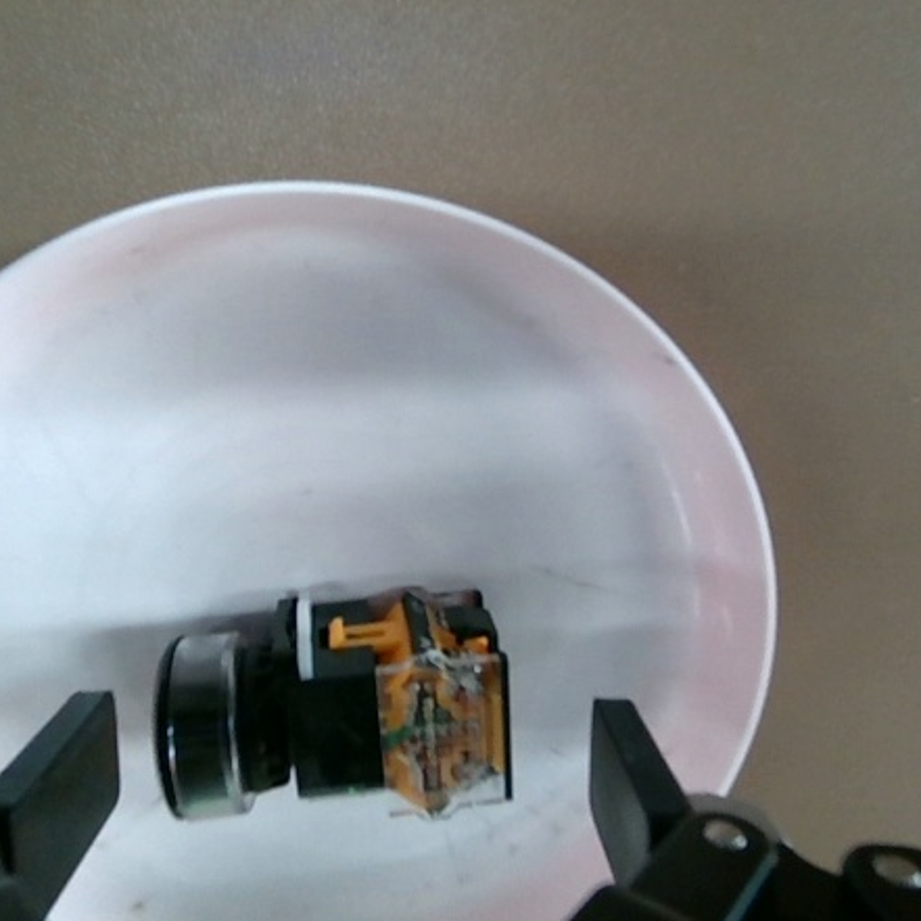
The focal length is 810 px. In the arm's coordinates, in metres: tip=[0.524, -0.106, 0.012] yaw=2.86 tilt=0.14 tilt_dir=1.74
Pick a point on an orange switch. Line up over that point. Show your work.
Orange switch: at (337, 719)
Going straight down, the gripper lands at: (361, 717)
Gap right in the picture ≈ -0.004 m
Gap up in the picture ≈ 0.009 m
Picture right, in the arm's axes = (cos(yaw), sin(yaw)) = (cos(2.86), sin(2.86)) = (-0.961, 0.278)
Picture up, in the arm's axes = (-sin(yaw), cos(yaw)) = (-0.278, -0.961)
Move = gap right × picture right + gap up × picture up = -0.004 × (-0.961, 0.278) + 0.009 × (-0.278, -0.961) = (0.001, -0.010) m
New position = tip + move = (0.524, -0.106) + (0.001, -0.010) = (0.525, -0.116) m
Length of the move = √(0.001² + (-0.010)²) = 0.010 m
Lined up to begin with (within 0.02 m)? 0.010 < 0.02, so yes
